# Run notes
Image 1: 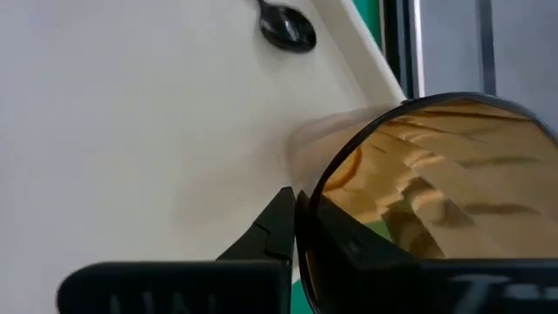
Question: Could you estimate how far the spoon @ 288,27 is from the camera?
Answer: 227 millimetres

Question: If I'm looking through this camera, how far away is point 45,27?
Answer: 198 millimetres

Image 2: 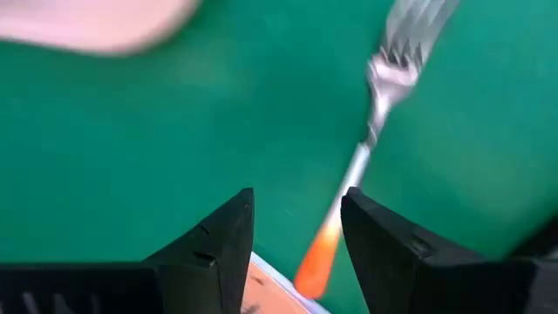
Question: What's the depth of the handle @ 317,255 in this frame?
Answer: 184 millimetres

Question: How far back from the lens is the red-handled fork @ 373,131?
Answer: 159 millimetres

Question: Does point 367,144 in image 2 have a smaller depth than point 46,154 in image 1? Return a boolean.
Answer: true

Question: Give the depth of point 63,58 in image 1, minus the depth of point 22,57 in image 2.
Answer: 30 millimetres

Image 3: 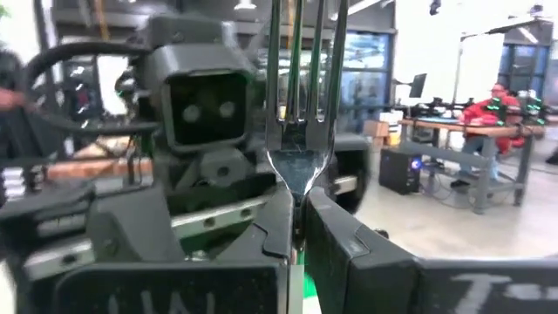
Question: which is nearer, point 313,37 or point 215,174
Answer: point 313,37

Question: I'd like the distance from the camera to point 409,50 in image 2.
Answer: 147 millimetres

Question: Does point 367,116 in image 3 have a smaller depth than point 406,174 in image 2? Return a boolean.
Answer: false

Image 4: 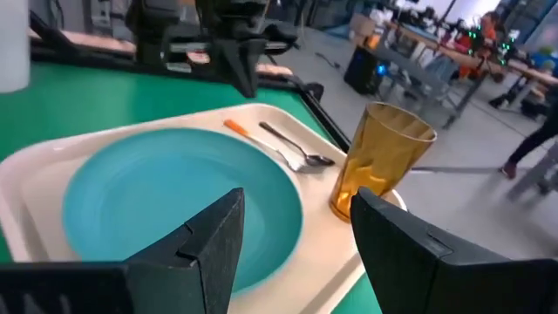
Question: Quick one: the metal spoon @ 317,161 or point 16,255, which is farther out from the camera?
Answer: the metal spoon @ 317,161

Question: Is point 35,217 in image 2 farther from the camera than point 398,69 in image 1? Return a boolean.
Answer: false

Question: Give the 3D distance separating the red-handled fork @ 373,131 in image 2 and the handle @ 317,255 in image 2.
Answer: 87 millimetres

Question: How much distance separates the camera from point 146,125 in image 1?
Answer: 213 millimetres

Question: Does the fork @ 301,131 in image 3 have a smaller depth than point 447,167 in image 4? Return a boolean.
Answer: true

